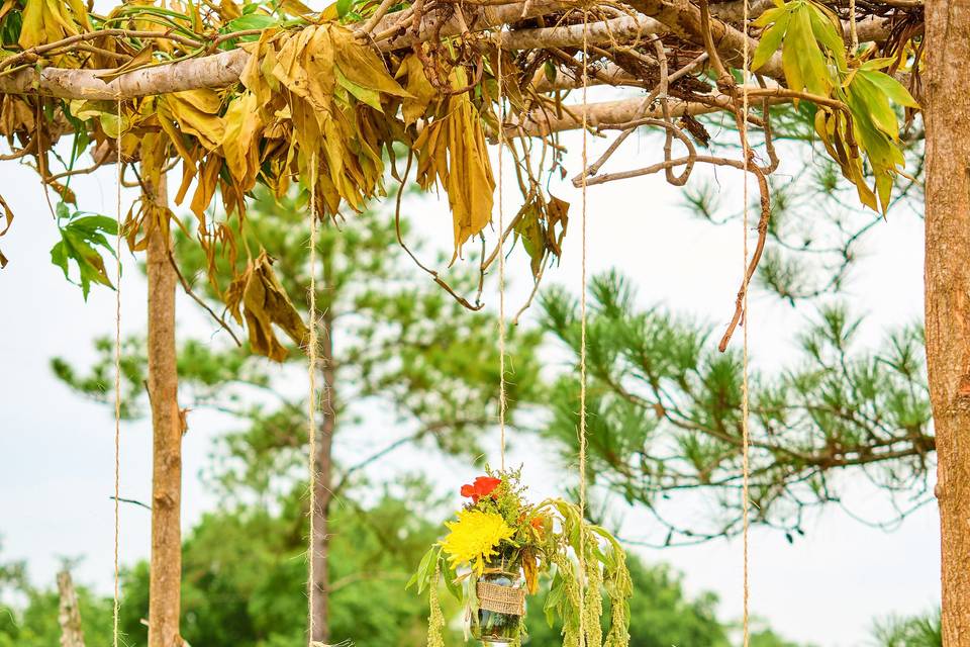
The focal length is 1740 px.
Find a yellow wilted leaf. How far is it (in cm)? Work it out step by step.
Pixel: (459, 163)
Endpoints: (453, 72), (453, 262)
Size in pixels = 262 - 72 = 190 px
Real size ≈ 29.0 cm
Depth = focal length * real size / size in pixels = 1740 * 29.0 / 190 = 265.6 cm
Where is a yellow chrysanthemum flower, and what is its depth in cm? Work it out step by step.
Pixel: (475, 538)
Endpoints: (448, 554), (504, 520)
Size in pixels = sqrt((504 - 448)^2 + (554 - 520)^2) = 66 px
Real size ≈ 9.6 cm
Depth = focal length * real size / size in pixels = 1740 * 9.6 / 66 = 253.1 cm
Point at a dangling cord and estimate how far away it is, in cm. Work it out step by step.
Pixel: (500, 259)
Endpoints: (500, 37), (503, 468)
Size in pixels = sqrt((503 - 500)^2 + (468 - 37)^2) = 431 px
Real size ≈ 59.9 cm
Depth = focal length * real size / size in pixels = 1740 * 59.9 / 431 = 241.8 cm
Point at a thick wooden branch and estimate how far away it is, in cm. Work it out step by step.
Pixel: (610, 114)
Endpoints: (505, 126), (784, 98)
Size in pixels = sqrt((784 - 505)^2 + (126 - 98)^2) = 280 px
Real size ≈ 53.7 cm
Depth = focal length * real size / size in pixels = 1740 * 53.7 / 280 = 333.7 cm
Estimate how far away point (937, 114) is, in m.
2.391
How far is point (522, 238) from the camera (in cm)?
314.8
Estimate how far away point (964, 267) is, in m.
2.344
